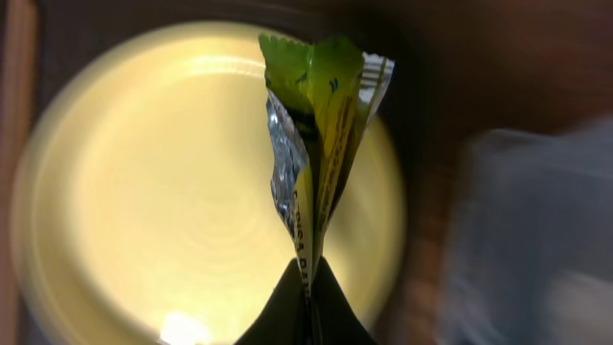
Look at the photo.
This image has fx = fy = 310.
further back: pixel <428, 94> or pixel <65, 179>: pixel <428, 94>
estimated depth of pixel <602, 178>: 7.5 inches
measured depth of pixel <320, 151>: 3.7 inches
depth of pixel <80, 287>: 6.4 inches
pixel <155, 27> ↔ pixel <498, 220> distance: 9.3 inches
